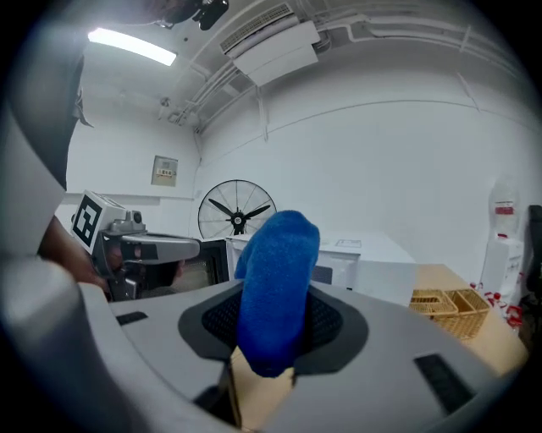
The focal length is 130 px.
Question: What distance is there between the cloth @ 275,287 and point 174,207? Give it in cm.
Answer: 277.3 centimeters

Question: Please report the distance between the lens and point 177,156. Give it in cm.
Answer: 206.2 centimeters

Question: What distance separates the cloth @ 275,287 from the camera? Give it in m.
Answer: 0.070 meters

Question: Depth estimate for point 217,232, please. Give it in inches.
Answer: 48.4 inches

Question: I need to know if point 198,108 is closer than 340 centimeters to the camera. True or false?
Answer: True

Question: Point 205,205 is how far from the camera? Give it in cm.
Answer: 115.4 centimeters

